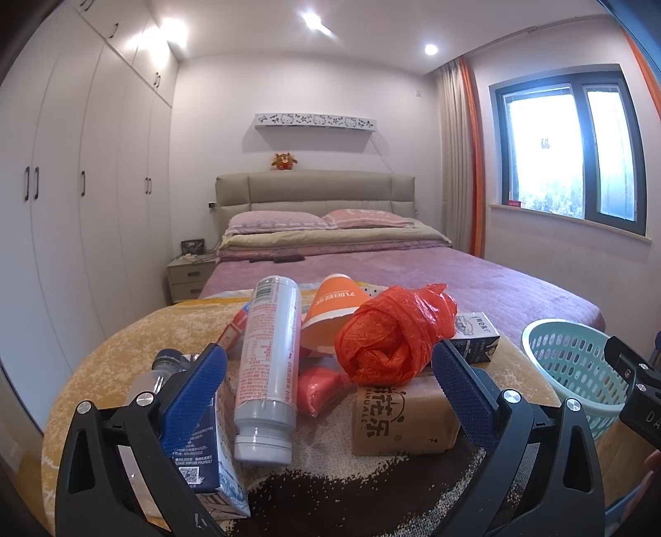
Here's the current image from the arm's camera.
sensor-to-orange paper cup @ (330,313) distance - 9.7 inches
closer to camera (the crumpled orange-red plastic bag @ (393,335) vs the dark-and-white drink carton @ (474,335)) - the crumpled orange-red plastic bag
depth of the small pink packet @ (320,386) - 7.9 inches
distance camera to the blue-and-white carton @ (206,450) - 4.1 inches
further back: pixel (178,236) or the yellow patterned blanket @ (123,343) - pixel (178,236)
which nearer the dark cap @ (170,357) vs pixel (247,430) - pixel (247,430)
